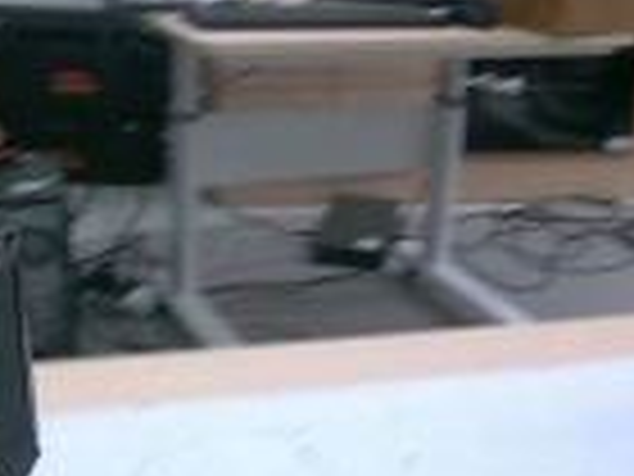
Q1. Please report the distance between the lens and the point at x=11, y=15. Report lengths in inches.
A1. 108.5

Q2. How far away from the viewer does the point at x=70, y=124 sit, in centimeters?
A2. 282.7

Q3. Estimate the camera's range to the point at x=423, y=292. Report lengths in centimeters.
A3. 222.3

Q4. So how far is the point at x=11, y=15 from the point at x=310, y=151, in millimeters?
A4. 1186

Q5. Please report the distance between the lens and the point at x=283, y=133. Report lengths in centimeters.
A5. 201.3

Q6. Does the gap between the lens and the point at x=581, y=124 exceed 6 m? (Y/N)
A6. N

